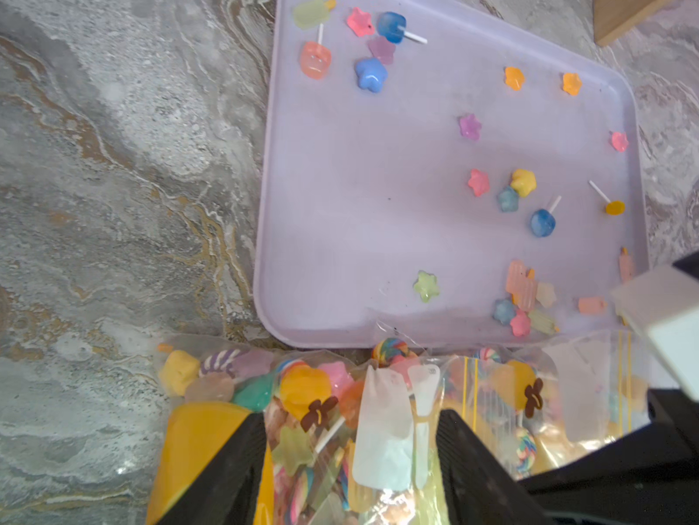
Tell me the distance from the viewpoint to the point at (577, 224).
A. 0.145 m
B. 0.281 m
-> B. 0.281 m
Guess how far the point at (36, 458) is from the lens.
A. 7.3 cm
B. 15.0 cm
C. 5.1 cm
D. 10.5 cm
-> B. 15.0 cm
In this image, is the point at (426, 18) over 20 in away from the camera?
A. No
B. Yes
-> A. No
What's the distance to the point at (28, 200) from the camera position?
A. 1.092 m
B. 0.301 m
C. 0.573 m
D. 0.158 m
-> D. 0.158 m
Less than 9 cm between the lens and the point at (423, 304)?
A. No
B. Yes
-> A. No
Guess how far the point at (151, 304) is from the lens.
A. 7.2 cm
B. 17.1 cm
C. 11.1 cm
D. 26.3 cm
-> B. 17.1 cm
